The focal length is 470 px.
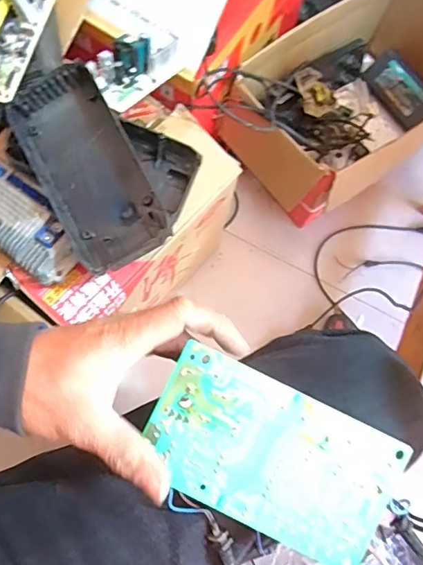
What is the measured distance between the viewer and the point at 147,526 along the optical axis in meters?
0.32

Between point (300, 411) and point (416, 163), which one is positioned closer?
point (300, 411)

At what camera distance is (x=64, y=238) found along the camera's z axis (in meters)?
0.53

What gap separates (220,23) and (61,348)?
0.58 m

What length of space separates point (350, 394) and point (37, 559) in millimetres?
248

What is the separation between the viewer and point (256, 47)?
2.743ft

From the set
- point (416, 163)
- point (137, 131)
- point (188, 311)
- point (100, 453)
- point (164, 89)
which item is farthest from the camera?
point (416, 163)

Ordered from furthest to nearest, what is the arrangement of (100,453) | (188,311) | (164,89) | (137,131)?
(164,89) > (137,131) > (188,311) > (100,453)

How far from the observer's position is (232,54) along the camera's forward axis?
29.98 inches

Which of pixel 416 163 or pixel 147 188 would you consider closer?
pixel 147 188

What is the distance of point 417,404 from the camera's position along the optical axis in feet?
1.19

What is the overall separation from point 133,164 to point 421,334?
0.54 meters

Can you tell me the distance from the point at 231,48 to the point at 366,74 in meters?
0.38

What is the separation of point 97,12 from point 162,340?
60.5cm

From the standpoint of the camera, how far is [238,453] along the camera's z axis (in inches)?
11.79

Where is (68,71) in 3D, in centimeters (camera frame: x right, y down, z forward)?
(-15.5, -22.7, 52.0)

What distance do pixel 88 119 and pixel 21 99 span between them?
7.6 centimetres

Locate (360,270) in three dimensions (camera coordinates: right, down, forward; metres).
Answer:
(0.278, -0.022, 0.899)

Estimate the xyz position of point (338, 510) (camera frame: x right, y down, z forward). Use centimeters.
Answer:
(8.0, 14.5, 29.6)

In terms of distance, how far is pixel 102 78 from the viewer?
0.63m

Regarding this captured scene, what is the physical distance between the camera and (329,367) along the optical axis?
0.37 metres

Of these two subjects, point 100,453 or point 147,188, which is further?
point 147,188

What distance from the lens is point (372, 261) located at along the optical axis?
919 millimetres
